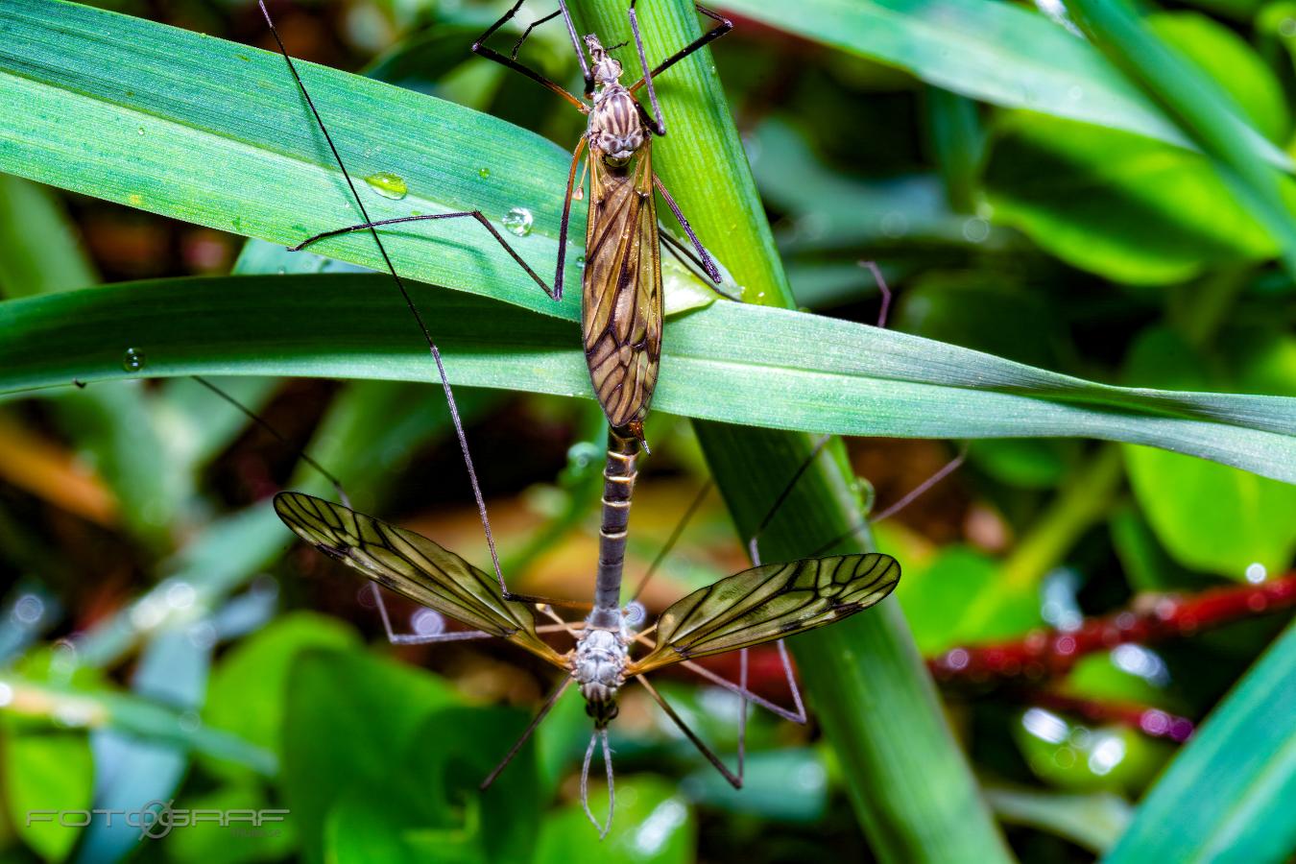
Along the optical axis, the surface at 1194,231 is offset behind the surface at 7,49 by 1.0 inches.
Along the optical axis, the broad green leaf near 1117,203 is offset behind the surface at 78,145 by 1.0 inches.
Going straight from the broad green leaf near 1117,203 to the surface at 7,49 covers 2.3 inches.
The estimated distance from the surface at 1194,231 to the surface at 514,188 is 1.7 inches.
The surface at 514,188 sits 2.1 inches from the camera.
